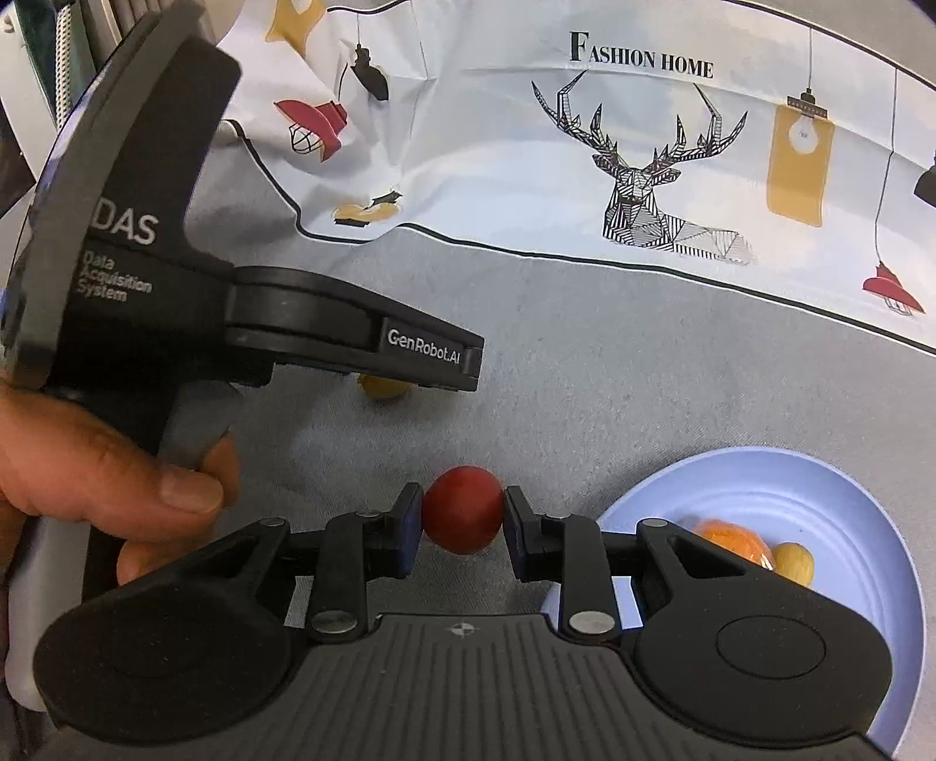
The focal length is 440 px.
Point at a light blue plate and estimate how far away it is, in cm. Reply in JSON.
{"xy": [784, 495], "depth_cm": 16.3}
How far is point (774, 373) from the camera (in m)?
0.21
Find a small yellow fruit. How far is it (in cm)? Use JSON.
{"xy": [381, 392], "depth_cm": 22.9}
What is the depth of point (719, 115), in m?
0.28
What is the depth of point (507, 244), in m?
0.30
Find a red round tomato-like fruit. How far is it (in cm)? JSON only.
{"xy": [463, 508], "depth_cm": 13.2}
